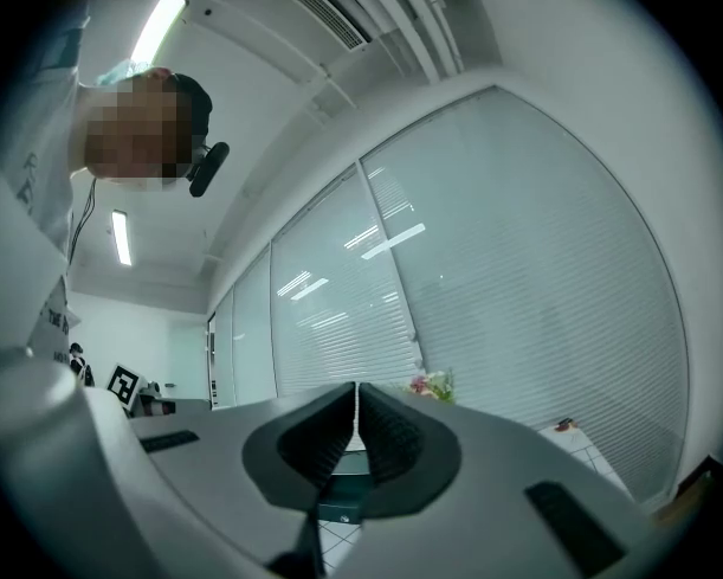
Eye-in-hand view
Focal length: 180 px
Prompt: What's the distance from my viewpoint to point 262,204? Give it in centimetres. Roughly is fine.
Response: 212 cm.

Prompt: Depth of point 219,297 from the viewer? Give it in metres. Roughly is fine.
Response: 2.57 m.

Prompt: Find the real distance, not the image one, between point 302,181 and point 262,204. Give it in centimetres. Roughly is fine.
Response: 99 cm.

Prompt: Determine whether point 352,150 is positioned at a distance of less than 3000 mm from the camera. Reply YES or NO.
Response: YES.

